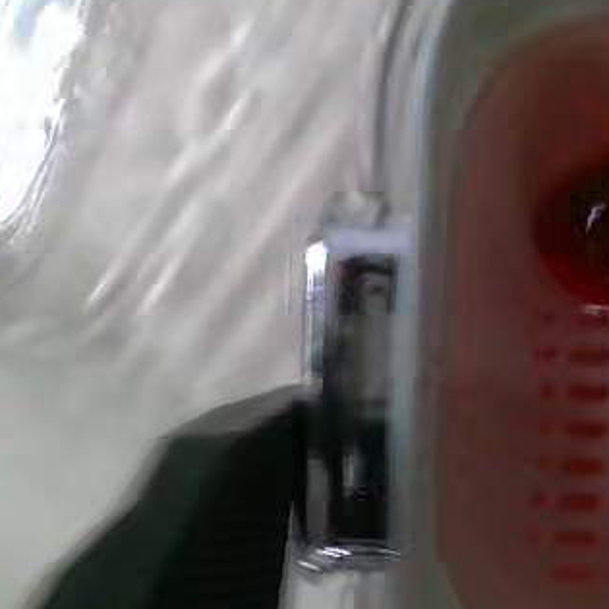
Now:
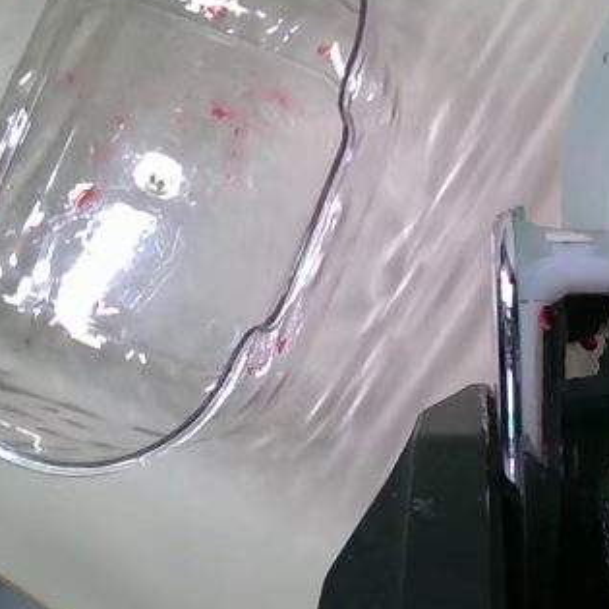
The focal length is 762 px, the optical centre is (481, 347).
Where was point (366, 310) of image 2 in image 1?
[174, 151]
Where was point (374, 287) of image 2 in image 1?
[187, 117]
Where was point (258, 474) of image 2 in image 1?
[19, 375]
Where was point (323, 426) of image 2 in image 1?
[110, 315]
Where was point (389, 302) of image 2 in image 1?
[210, 142]
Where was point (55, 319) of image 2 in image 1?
out of view
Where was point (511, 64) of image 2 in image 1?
out of view
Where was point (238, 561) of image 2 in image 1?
out of view
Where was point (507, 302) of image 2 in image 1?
moved
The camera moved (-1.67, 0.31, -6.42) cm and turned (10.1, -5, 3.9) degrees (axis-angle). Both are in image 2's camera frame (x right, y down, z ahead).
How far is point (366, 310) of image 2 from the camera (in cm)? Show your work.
Same point in image 1: (174, 151)
Lens distortion: small
Corrected for the turn = (174, 151) rotated by (-10.1, 5, -3.9) degrees = (248, 311)
Shift in x = 248 - 366 = -118 px
Pixels from centre = 248 - 481 = -233 px
Depth = (focal length * move right - pixels from centre * move ahead) / shift = (762 * (-1.67) - (-233) * (-6.42)) / (-118) = (-1272.54 - 1495.86) / (-118) = -2768.4 / (-118) = 23.5 cm
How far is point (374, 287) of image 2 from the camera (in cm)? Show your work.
Same point in image 1: (187, 117)
Lens distortion: small
Corrected for the turn = (187, 117) rotated by (-10.1, 5, -3.9) degrees = (260, 279)
Shift in x = 260 - 374 = -114 px
Pixels from centre = 260 - 481 = -221 px
Depth = (focal length * move right - pixels from centre * move ahead) / shift = (762 * (-1.67) - (-221) * (-6.42)) / (-114) = (-1272.54 - 1418.82) / (-114) = -2691.36 / (-114) = 23.6 cm
